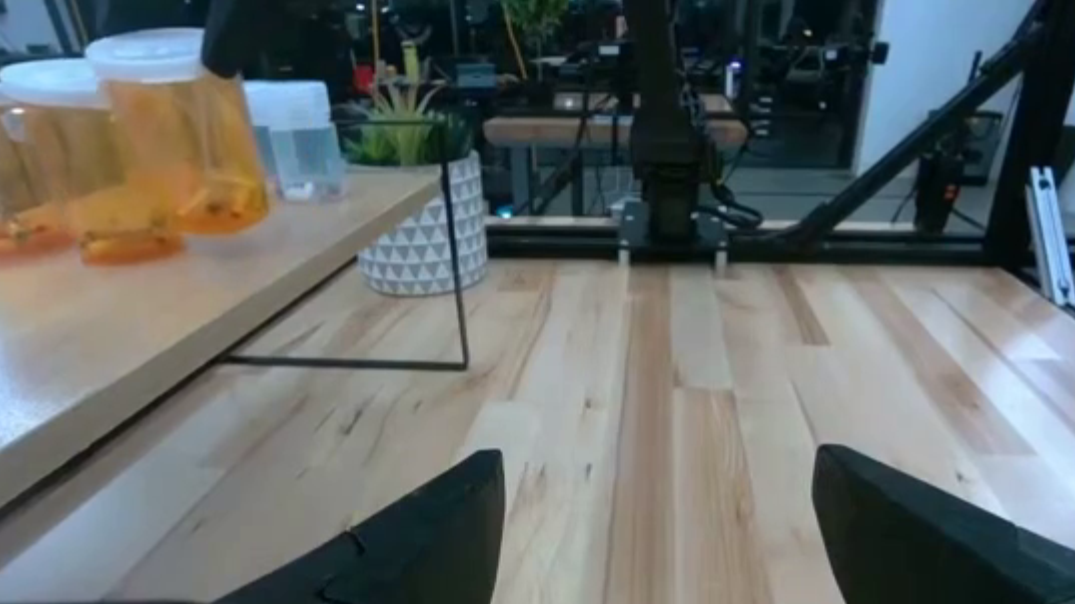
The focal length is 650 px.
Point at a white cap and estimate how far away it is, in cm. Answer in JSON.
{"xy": [149, 57], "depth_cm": 22.1}
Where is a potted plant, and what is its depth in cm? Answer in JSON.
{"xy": [403, 261], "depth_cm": 62.2}
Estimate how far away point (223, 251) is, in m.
0.282
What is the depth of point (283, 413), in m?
0.443
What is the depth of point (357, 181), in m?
0.407
